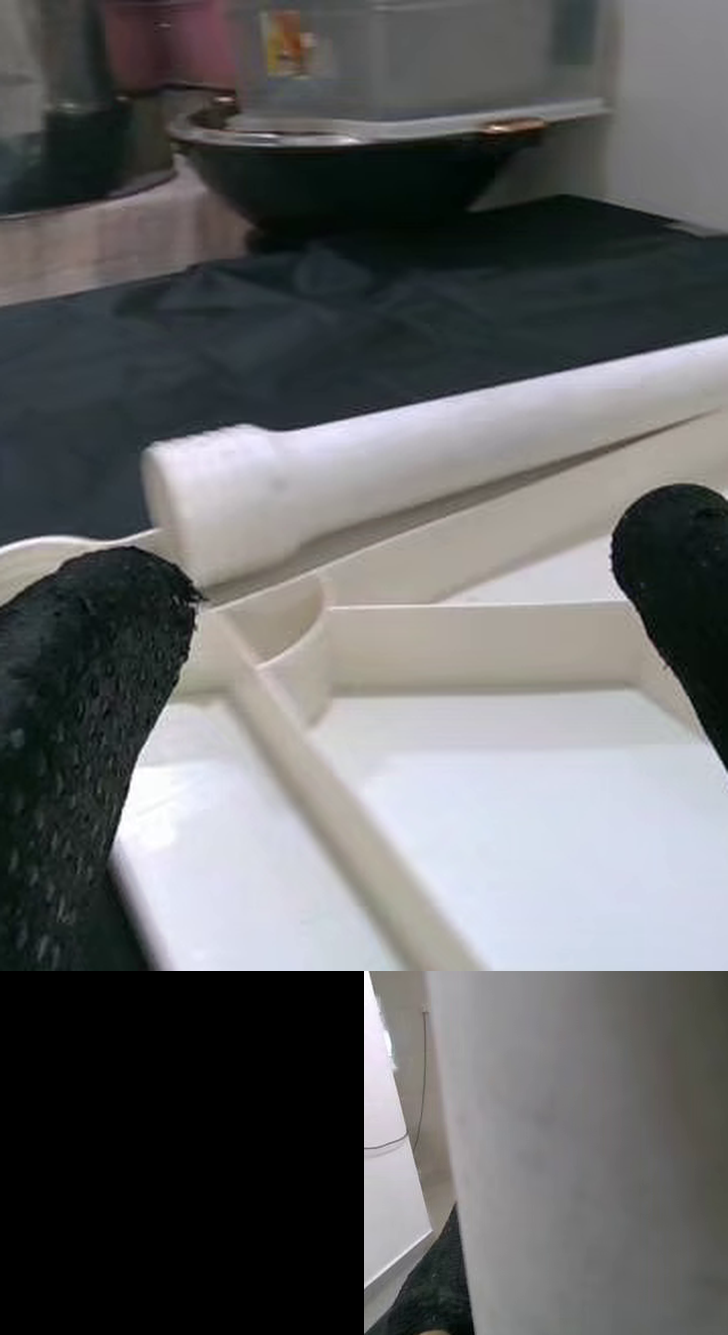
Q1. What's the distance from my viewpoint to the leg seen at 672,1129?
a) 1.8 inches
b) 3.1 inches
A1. a) 1.8 inches

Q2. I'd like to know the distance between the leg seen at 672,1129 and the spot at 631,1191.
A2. 0.3 inches

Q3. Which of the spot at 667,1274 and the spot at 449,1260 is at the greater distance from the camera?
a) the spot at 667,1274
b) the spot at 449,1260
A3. b) the spot at 449,1260

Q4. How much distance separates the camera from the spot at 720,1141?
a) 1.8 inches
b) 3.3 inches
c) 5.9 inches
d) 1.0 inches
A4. a) 1.8 inches

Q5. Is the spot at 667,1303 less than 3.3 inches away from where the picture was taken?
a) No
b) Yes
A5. b) Yes

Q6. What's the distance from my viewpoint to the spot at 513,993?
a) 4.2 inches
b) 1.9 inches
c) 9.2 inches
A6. b) 1.9 inches

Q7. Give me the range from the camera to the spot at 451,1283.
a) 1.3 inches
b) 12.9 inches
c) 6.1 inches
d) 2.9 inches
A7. d) 2.9 inches

